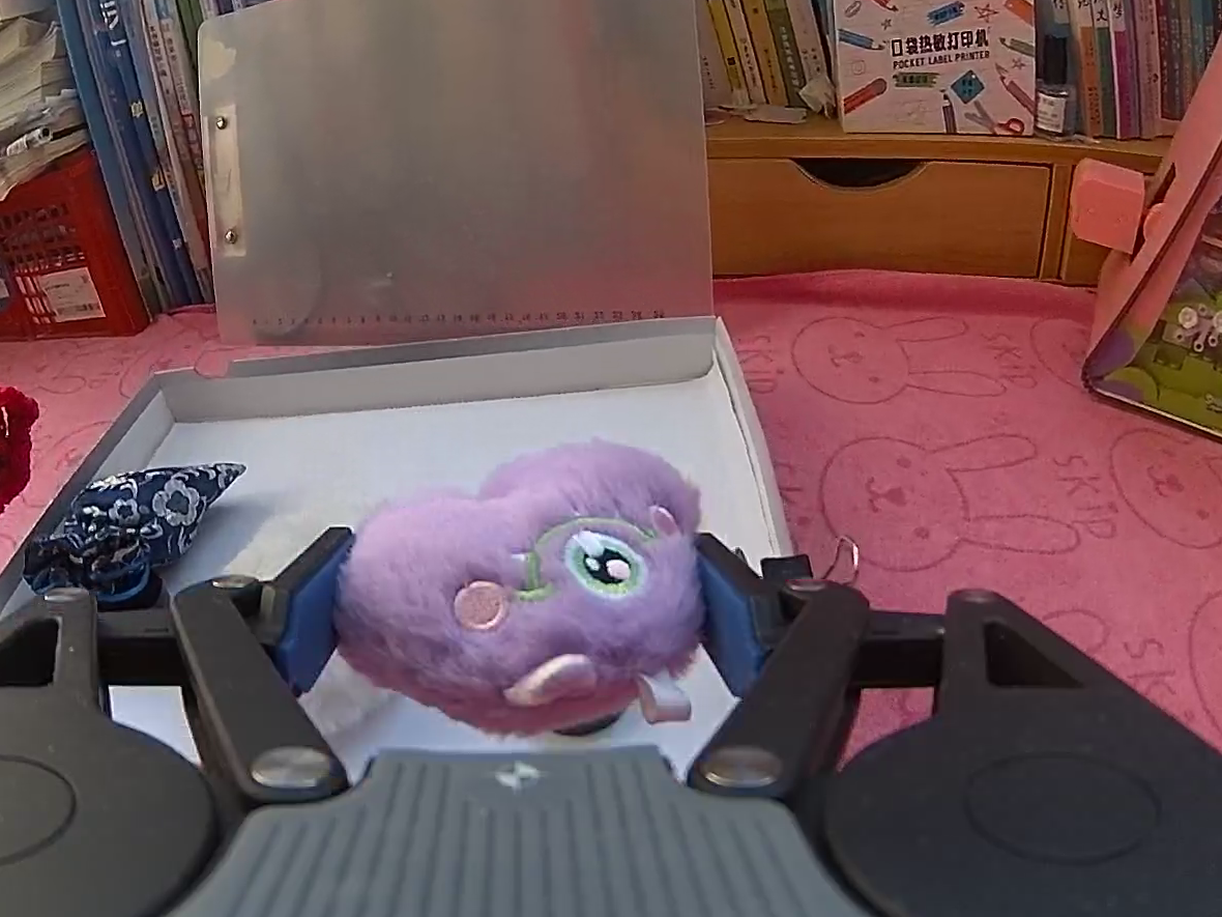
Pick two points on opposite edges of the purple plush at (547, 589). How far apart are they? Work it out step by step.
Real size ≈ 5.4 cm
Edge pixels: (335, 611), (696, 574)
Size in the image = √((696 − 335)² + (611 − 574)²) = 363 px
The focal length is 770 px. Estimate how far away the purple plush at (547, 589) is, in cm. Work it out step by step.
Distance = focal length × real size ÷ size in the image = 770 × 5.4 ÷ 363 = 11.5 cm
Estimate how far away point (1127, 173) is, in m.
0.286
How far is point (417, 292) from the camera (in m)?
0.451
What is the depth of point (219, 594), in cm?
9.1
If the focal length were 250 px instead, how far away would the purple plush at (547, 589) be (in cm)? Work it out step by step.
Distance = focal length × real size ÷ size in the image = 250 × 5.4 ÷ 363 = 3.7 cm
